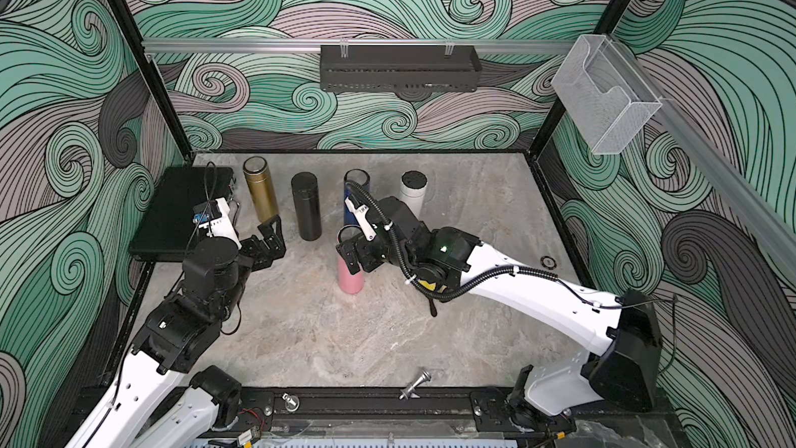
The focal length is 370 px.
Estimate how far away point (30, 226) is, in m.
0.660
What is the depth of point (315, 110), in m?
1.165
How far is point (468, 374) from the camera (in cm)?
80.0
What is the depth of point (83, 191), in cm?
79.2
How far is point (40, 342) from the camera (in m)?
0.681
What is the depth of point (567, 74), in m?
0.996
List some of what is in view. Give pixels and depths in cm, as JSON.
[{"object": "gold thermos", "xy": [257, 172], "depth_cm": 89.4}, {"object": "black base rail", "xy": [393, 408], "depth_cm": 76.1}, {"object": "silver bolt", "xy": [410, 393], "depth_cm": 77.3}]
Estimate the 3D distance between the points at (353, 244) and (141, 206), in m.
0.679
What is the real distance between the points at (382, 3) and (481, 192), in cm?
62.0
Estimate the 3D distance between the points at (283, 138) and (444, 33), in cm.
59.4
